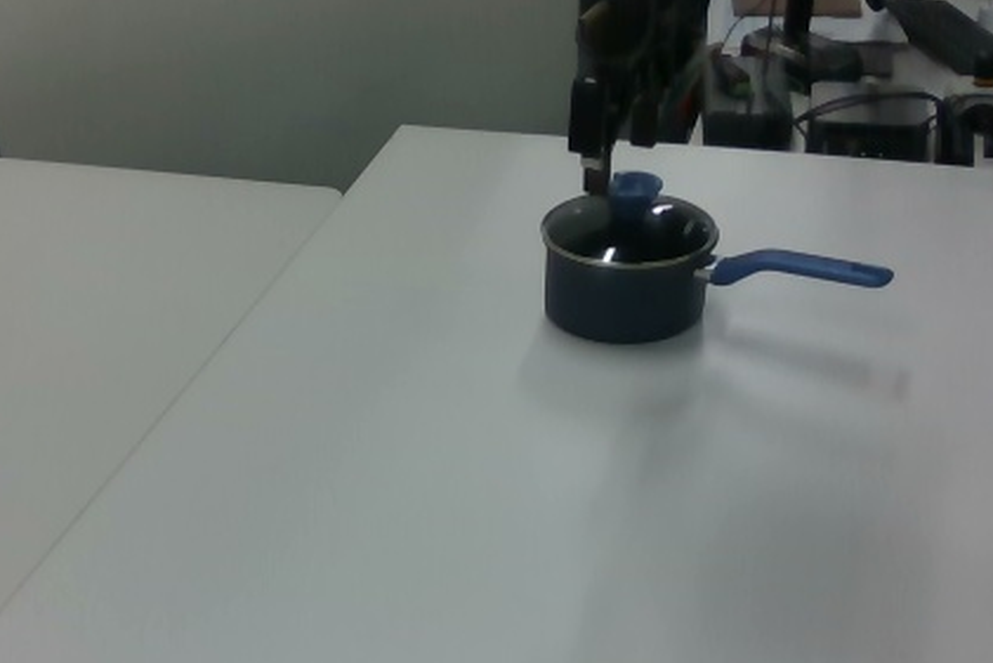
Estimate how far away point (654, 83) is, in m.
1.18
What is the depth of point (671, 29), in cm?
112.0
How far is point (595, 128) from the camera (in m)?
1.13
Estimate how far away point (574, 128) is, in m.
1.14
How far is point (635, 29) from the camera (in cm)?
110.4
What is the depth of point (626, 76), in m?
1.14
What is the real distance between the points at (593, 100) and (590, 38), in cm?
5.2
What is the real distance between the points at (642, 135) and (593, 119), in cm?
13.2
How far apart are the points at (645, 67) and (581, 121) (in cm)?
8.2
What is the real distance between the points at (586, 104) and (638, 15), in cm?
7.5
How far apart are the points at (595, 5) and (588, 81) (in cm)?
5.6
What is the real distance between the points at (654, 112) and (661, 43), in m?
0.10
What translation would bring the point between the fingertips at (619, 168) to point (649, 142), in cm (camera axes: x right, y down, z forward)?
3.1, -2.7, 2.0
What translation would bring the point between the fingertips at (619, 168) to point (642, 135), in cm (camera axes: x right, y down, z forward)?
2.4, -3.3, 2.0
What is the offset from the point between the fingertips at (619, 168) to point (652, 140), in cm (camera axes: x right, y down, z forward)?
3.2, -2.8, 1.7
